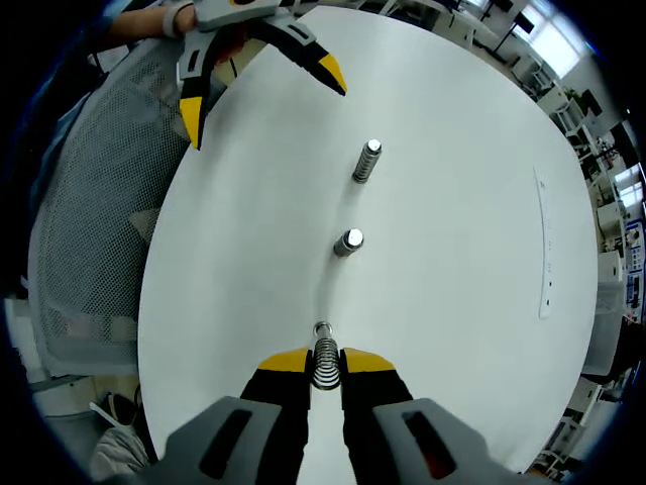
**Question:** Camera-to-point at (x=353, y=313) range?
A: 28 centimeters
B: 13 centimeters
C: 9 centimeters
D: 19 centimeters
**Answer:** D

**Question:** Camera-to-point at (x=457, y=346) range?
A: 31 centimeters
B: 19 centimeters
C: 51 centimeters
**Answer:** B

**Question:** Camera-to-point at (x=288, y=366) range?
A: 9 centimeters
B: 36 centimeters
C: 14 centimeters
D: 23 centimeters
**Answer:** A

